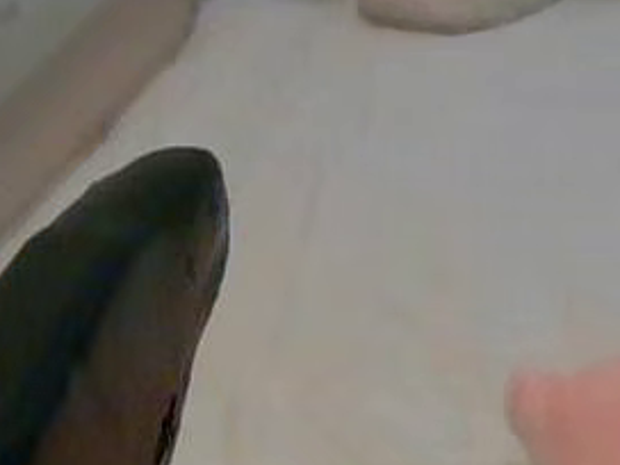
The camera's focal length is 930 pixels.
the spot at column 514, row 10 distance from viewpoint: 986mm
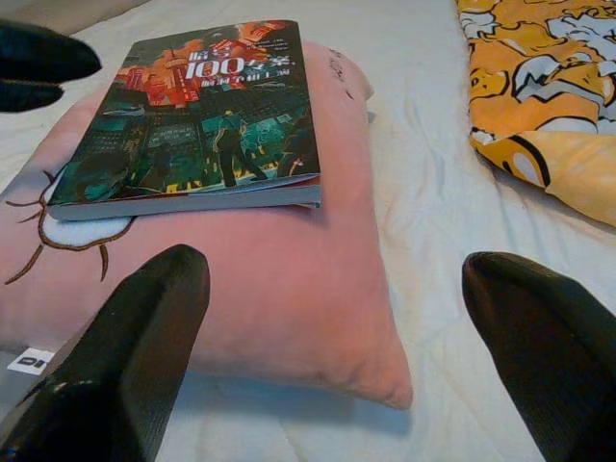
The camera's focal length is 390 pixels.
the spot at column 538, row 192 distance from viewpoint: 375mm
